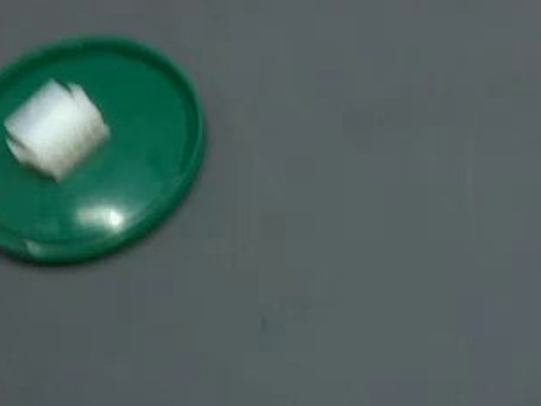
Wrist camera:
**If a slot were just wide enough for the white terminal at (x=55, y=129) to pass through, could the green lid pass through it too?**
no

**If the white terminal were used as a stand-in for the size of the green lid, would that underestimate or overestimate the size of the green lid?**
underestimate

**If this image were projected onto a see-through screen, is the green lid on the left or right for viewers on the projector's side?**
left

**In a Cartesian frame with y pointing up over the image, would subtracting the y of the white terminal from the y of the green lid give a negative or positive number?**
negative

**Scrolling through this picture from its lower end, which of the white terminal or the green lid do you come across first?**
the green lid

